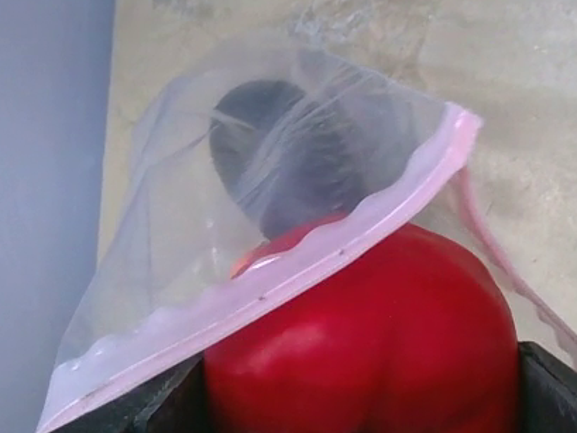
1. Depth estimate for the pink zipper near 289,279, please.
I'd say 11.2 centimetres.
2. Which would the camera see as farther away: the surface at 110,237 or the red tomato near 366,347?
The surface at 110,237 is the farther one.
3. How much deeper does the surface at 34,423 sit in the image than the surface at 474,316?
48.1 centimetres, approximately.
